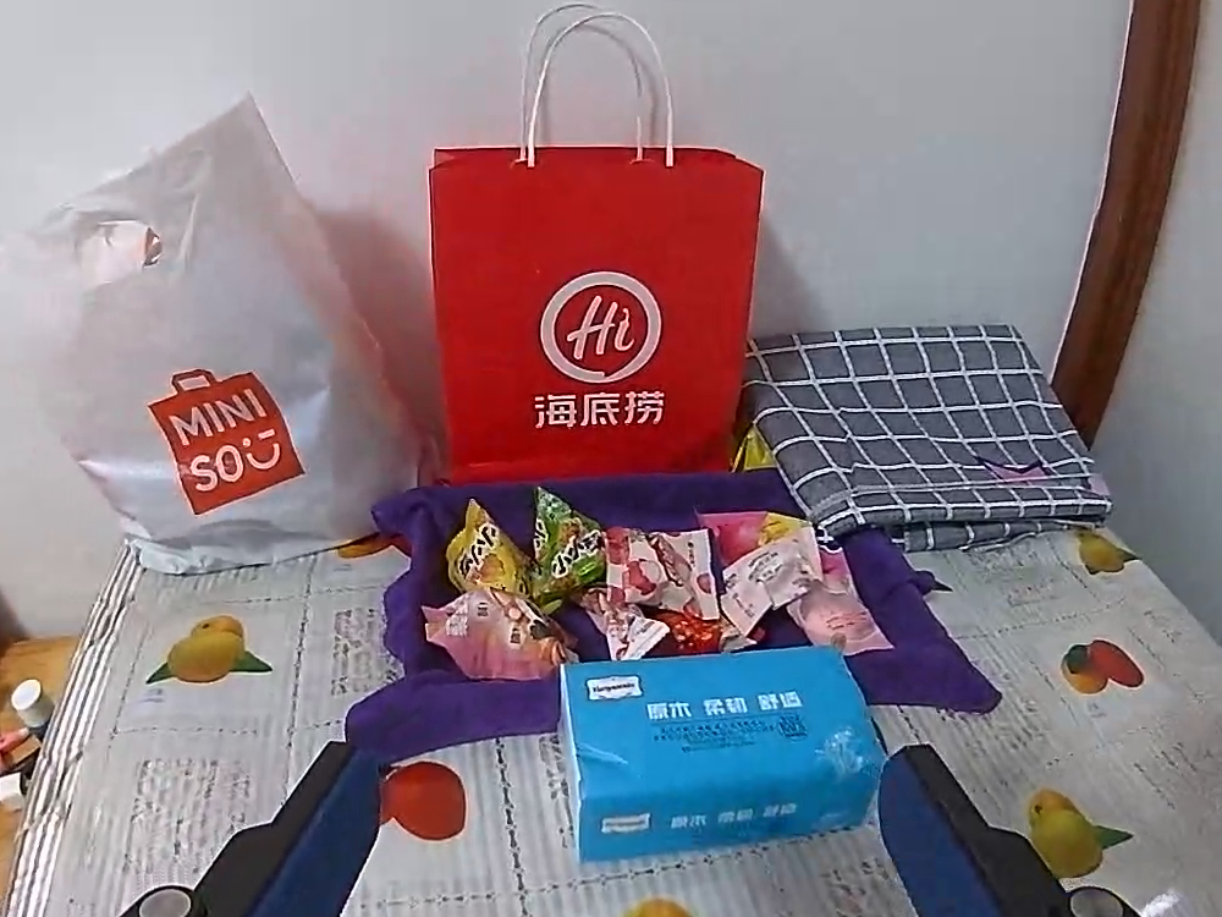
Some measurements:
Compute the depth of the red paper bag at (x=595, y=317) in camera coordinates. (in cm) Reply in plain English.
The depth of the red paper bag at (x=595, y=317) is 49.8 centimetres.
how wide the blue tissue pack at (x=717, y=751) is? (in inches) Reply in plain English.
For the blue tissue pack at (x=717, y=751), the width is 3.9 inches.
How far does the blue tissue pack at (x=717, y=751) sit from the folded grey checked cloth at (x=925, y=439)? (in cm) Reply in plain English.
The folded grey checked cloth at (x=925, y=439) and the blue tissue pack at (x=717, y=751) sit about 39.8 centimetres from each other.
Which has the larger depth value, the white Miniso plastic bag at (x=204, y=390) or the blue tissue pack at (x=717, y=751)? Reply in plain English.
Between the white Miniso plastic bag at (x=204, y=390) and the blue tissue pack at (x=717, y=751), the one lying at greater depth is the white Miniso plastic bag.
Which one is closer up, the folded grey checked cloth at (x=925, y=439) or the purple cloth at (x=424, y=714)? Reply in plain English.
The folded grey checked cloth at (x=925, y=439) and the purple cloth at (x=424, y=714) differ in depth, and the closer of them is the purple cloth.
